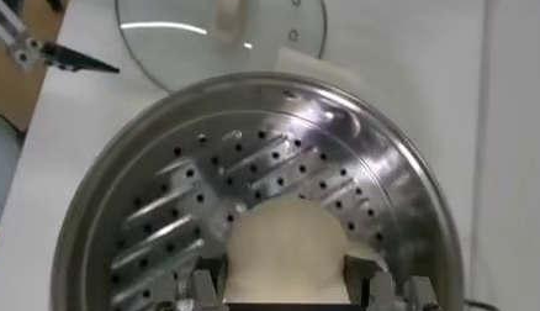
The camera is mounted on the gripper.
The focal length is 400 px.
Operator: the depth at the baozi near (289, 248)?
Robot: The depth is 22.6 cm.
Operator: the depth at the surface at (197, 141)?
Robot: The depth is 35.6 cm.
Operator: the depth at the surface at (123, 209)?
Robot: The depth is 32.8 cm.
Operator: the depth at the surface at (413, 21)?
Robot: The depth is 61.6 cm.
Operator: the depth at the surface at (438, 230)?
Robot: The depth is 31.5 cm.
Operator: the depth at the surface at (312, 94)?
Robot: The depth is 31.9 cm.
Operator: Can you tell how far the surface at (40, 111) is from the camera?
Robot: It's about 47.5 cm away.
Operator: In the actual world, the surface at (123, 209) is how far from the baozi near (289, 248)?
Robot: The distance is about 16.6 cm.
